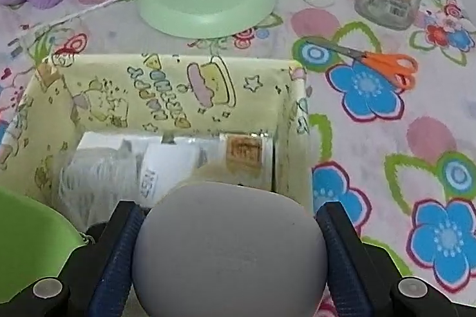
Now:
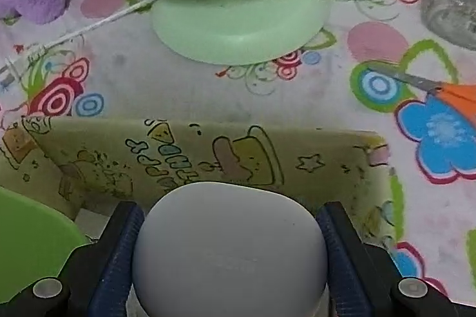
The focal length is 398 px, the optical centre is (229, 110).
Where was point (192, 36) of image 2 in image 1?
[170, 16]
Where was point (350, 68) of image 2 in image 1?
[293, 41]
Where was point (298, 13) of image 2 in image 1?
[253, 1]
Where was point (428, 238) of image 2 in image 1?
[352, 160]
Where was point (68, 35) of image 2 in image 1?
[68, 17]
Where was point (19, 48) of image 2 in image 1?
[24, 27]
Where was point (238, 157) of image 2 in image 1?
[203, 79]
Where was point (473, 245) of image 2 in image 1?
[390, 166]
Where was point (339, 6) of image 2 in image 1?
out of view
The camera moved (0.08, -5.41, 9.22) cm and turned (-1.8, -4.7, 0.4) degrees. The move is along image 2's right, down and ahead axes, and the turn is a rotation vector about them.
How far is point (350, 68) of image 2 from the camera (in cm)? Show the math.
Same point in image 1: (293, 41)
Lens distortion: small
With the camera's turn undone = (293, 41) rotated by (1.8, 4.7, -0.4) degrees = (327, 26)
Shift in y = 26 - 68 = -42 px
Pixels from centre = 26 - 110 = -84 px
Depth = (focal length · move down - pixels from centre · move ahead) / shift = (398 · (-5.41) - (-84) · 9.22) / (-42) = (-2153.18 - (-774.48)) / (-42) = -1378.7 / (-42) = 32.8 cm
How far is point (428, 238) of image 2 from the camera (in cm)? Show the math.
Same point in image 1: (352, 160)
Lens distortion: too large to triangulate
Depth by eye ≈ 23.2 cm
